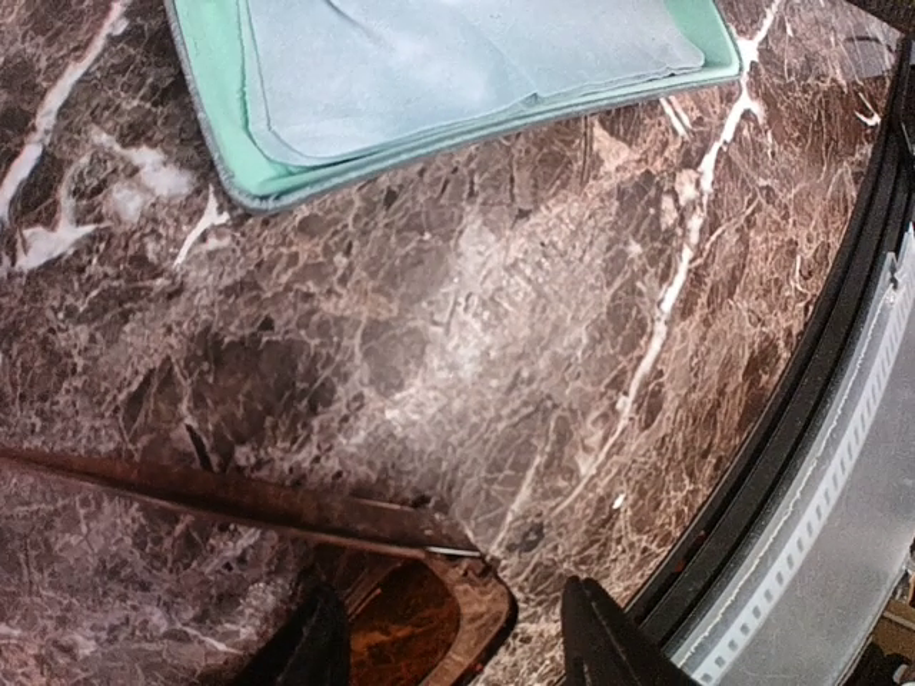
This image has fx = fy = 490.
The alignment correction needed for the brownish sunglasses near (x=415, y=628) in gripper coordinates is 0.4 inches left and 1.4 inches down.
